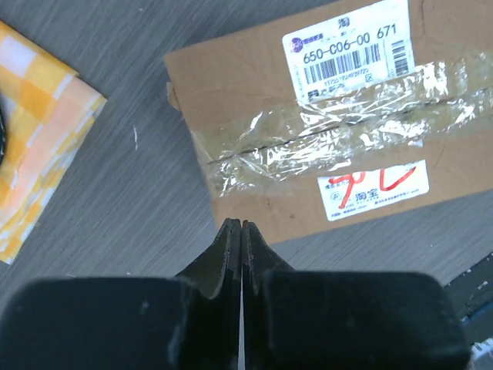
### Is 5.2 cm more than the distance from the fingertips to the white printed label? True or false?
false

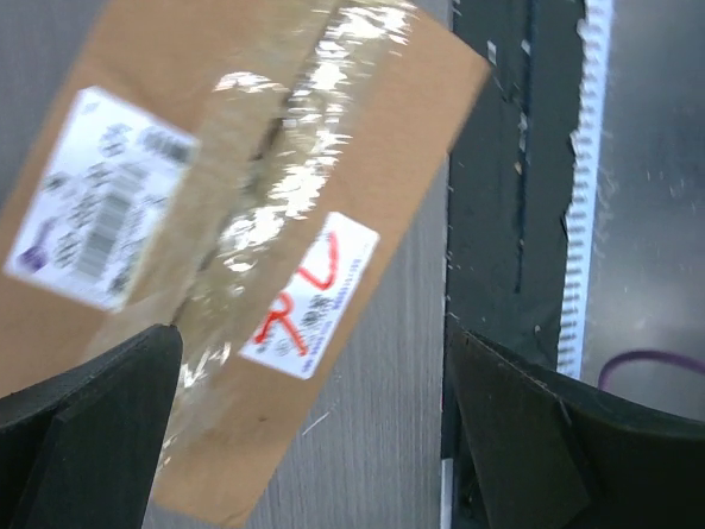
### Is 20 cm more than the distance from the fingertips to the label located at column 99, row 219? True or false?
true

